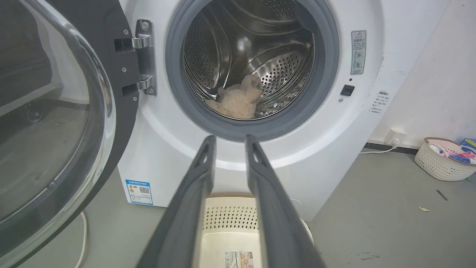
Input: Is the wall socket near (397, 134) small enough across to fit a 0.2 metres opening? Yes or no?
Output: yes
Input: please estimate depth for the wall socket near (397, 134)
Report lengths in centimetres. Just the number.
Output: 102.9
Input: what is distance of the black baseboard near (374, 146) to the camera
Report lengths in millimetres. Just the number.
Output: 1083
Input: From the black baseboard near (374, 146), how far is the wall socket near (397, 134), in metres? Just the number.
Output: 0.138
